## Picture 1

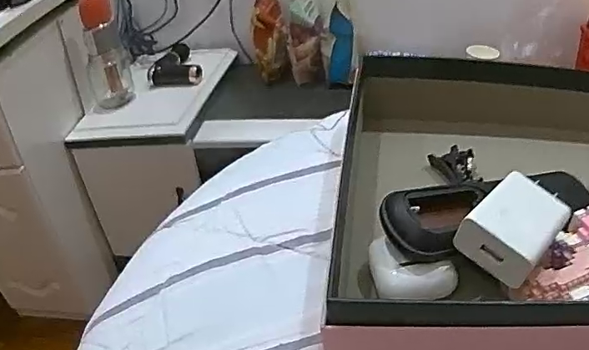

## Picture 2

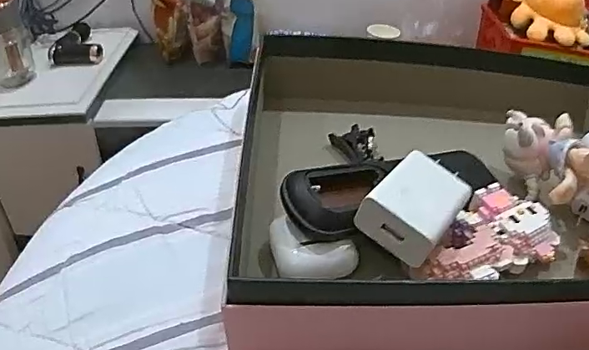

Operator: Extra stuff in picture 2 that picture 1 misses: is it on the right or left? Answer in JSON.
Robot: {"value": "right"}
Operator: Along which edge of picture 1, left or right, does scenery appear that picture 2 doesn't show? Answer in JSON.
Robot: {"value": "left"}
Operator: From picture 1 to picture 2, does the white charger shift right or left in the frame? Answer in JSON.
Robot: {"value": "left"}
